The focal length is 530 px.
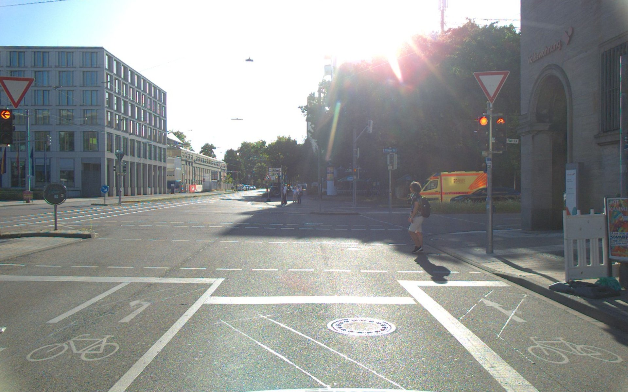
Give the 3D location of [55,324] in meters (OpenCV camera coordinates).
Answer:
(-3.04, 1.45, 6.09)

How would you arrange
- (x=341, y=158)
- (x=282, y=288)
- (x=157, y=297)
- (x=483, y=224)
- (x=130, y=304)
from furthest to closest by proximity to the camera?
(x=341, y=158)
(x=483, y=224)
(x=282, y=288)
(x=157, y=297)
(x=130, y=304)

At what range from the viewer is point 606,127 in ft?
43.3

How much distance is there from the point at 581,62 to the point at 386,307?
36.0 feet

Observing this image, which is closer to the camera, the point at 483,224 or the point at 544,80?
the point at 544,80

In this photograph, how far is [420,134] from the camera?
1810 inches

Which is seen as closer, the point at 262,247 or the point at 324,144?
the point at 262,247

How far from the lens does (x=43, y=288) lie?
821 centimetres

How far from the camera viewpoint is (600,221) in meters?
7.76

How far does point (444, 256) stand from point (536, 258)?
2.14 m

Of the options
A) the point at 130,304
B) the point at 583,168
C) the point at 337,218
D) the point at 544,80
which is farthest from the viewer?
the point at 337,218

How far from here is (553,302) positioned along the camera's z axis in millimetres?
7418

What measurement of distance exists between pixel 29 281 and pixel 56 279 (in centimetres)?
43

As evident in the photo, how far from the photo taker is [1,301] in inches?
286

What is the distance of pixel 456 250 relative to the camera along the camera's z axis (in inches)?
540

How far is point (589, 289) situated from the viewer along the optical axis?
23.6 feet

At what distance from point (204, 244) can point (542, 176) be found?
11.2 metres

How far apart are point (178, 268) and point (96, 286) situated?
2.19 metres

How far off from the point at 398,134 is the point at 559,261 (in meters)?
36.7

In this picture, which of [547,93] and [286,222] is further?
[286,222]

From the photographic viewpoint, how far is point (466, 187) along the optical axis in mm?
41576

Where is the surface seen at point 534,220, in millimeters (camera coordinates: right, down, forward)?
(7224, 893, 17721)

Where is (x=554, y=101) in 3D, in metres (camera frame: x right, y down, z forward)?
(7.78, -2.89, 17.46)
